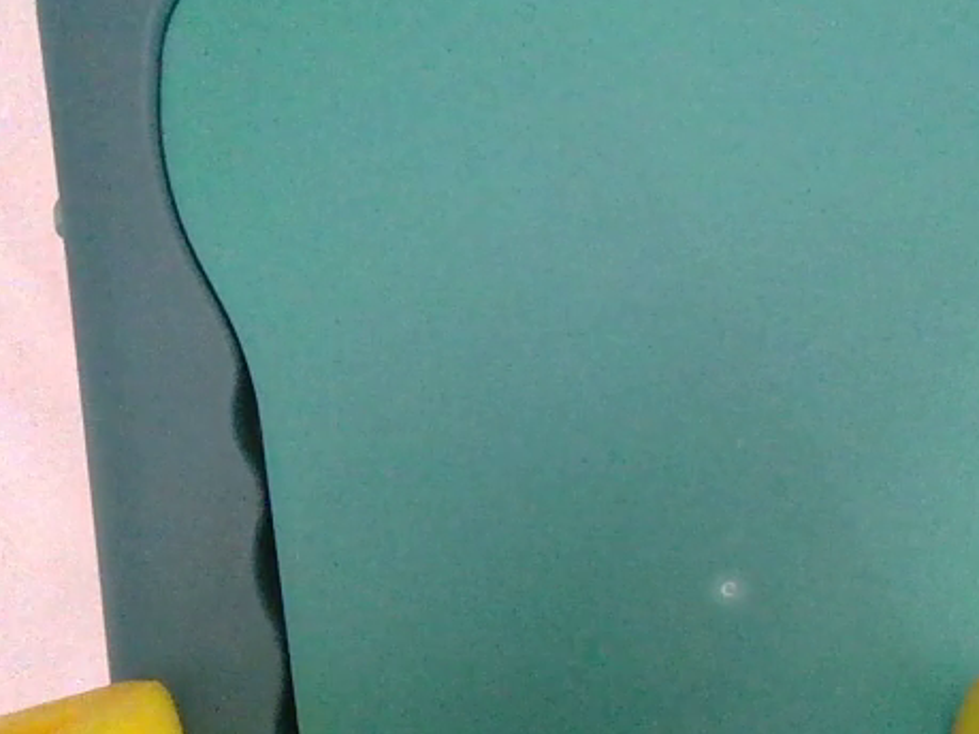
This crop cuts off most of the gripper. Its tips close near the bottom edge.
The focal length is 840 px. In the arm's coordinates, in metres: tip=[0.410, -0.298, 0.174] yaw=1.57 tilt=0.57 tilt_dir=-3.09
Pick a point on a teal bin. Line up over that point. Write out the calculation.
Teal bin: pixel (655, 344)
Spot straight below the gripper: (570, 724)
Gap right in the picture ≈ 0.010 m
Gap up in the picture ≈ 0.043 m
Picture right, in the arm's axes = (cos(yaw), sin(yaw)) = (cos(1.57), sin(1.57)) = (0.001, 1.000)
Picture up, in the arm's axes = (-sin(yaw), cos(yaw)) = (-1.000, 0.001)
Move = gap right × picture right + gap up × picture up = 0.010 × (0.001, 1.000) + 0.043 × (-1.000, 0.001) = (-0.043, 0.010) m
Target = tip + move = (0.410, -0.298) + (-0.043, 0.010) = (0.367, -0.288) m
Length of the move = √((-0.043)² + 0.010²) = 0.044 m
Lined up before the move (within 0.02 m)? 0.044 ≥ 0.02, so no
